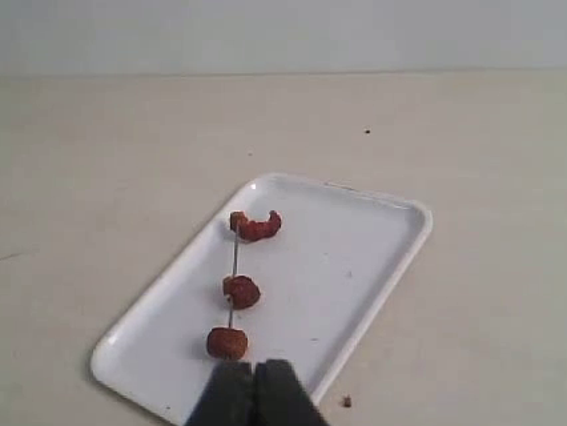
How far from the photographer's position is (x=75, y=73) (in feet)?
3.092

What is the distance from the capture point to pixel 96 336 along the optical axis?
543mm

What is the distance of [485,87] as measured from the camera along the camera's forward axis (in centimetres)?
66.9

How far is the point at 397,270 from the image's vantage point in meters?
0.505

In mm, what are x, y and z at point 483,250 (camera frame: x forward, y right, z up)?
(509, 151, -29)

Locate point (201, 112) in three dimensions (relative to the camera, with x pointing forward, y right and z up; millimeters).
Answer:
(780, -98, 120)

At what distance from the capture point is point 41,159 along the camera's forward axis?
0.794m

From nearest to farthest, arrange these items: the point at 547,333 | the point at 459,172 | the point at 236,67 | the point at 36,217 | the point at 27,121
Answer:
1. the point at 547,333
2. the point at 459,172
3. the point at 36,217
4. the point at 236,67
5. the point at 27,121

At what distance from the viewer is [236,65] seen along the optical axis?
0.816m

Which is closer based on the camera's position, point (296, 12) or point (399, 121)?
point (399, 121)

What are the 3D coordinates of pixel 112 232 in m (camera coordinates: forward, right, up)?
(0.647, -0.171, -0.019)

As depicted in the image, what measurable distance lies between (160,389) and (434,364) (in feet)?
0.651

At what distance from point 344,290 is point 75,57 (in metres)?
0.600

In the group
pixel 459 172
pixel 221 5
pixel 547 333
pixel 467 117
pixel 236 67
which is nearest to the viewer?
pixel 547 333

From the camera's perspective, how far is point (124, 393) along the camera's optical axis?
1.579ft

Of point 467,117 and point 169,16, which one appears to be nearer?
point 467,117

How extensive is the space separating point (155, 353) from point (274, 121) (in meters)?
0.312

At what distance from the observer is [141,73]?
0.888 metres

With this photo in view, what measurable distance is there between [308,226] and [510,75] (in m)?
0.269

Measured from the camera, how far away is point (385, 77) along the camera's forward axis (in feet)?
2.399

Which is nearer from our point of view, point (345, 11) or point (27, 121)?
point (345, 11)

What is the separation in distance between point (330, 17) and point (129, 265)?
34.3 cm

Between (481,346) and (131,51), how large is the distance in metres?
0.618
